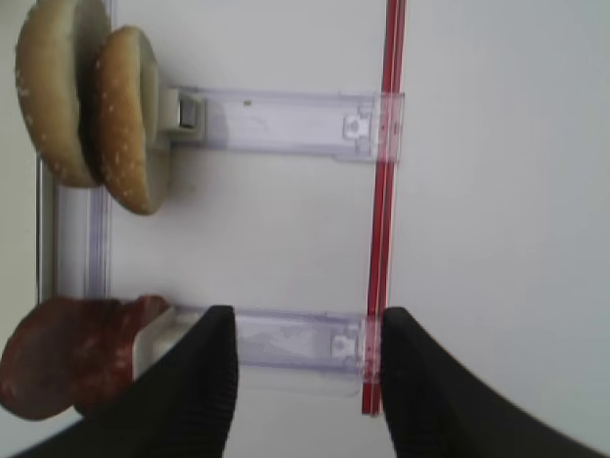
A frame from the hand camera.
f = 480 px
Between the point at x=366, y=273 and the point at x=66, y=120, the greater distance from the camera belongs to the point at x=366, y=273.
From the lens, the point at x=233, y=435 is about 0.29 m away.
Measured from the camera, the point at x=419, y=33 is 0.26 m away.
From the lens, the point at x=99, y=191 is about 0.28 m away.
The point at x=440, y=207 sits 0.27 m from the camera.
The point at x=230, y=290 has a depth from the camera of 0.28 m.
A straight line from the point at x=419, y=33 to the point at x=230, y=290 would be 0.18 m long.
